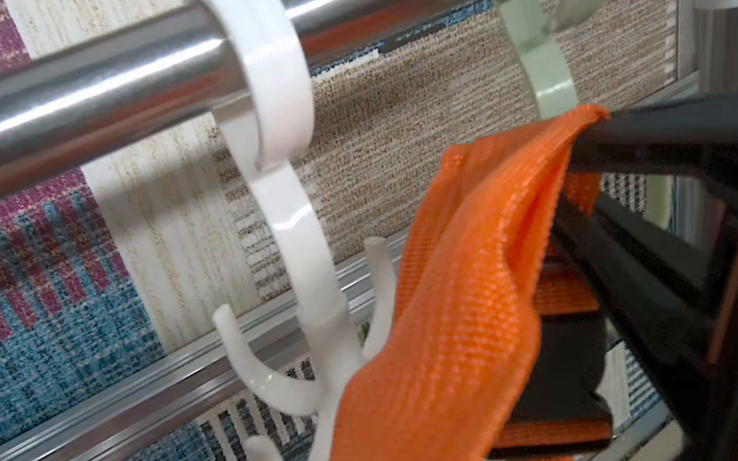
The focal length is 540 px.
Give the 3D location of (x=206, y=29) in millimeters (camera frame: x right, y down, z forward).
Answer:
(-35, -39, 111)

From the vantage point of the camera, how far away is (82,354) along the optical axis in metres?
0.32

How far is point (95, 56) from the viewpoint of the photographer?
0.341 feet

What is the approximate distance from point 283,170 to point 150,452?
0.31 m

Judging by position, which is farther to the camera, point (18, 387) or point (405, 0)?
point (18, 387)

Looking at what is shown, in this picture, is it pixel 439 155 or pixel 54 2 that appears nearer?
pixel 54 2

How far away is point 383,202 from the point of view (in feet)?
1.38

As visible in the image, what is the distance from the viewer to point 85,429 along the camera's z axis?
0.30 m

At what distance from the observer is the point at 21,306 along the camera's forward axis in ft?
0.97

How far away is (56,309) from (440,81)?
11.95 inches

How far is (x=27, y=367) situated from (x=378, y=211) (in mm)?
257

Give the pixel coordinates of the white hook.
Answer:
(333, 332)

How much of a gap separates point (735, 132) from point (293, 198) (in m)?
0.09

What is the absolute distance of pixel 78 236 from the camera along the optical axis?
30.3 cm

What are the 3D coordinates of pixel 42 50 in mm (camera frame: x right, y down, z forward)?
(-170, -87, 267)

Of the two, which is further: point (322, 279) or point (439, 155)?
point (439, 155)

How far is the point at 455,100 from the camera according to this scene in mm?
434

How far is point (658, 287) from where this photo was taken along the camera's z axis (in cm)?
13.7
